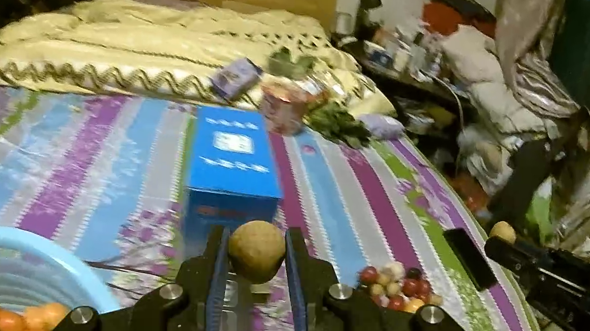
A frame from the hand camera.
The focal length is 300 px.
If the camera wanted to lean toward the dark phone, which way would it lean, right or left?
right
Wiping the photo from its left edge toward its right edge, which gets reached sooner, the dark phone or the brown round fruit at (257, 257)?
the brown round fruit
With two side-by-side cameras at this spot, which would have the bigger pixel offset between views: the dark phone or the brown round fruit at (257, 257)?
the brown round fruit
A list sorted from nearest to farthest from the camera puts the dark phone before the brown round fruit at (257, 257). Is that order wrong or correct?
wrong
